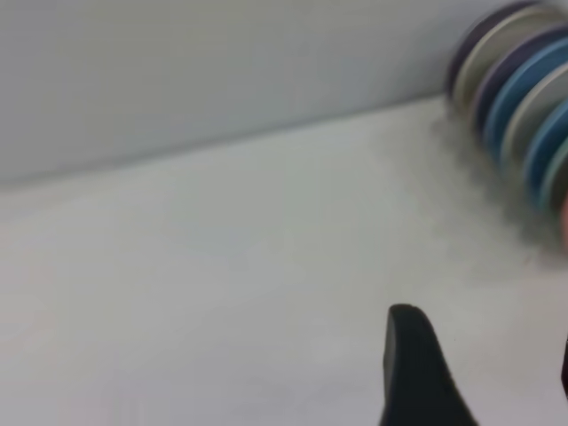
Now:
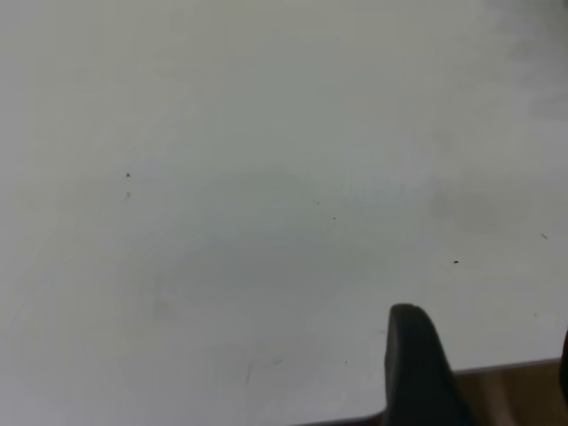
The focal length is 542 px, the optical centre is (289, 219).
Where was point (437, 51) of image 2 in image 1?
[371, 246]
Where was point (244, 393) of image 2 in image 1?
out of view
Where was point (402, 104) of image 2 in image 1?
[350, 299]
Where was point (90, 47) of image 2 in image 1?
[70, 295]
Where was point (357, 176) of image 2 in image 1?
[321, 376]
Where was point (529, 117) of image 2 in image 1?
[462, 293]
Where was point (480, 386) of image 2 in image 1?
out of view
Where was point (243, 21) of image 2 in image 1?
[203, 248]
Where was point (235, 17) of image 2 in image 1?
[195, 245]
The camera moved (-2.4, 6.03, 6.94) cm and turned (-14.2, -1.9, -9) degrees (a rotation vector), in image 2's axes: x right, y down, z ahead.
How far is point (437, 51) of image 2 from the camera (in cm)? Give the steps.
Same point in image 1: (371, 246)
Lens distortion: small
Without the rotation = (371, 246) rotated by (14.2, 1.9, 9) degrees = (396, 125)
Shift in y = 125 − 51 = 74 px
Pixels from centre = 125 − 219 = -94 px
Depth = (focal length × move down − pixels from centre × move ahead) / shift = (542 × 6.03 − (-94) × 6.94) / 74 = (3268.26 − (-652.36)) / 74 = 3920.62 / 74 = 53.0 cm
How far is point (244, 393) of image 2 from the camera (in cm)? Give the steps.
Same point in image 1: out of view, so can't triangulate
Depth ≈ 39.1 cm
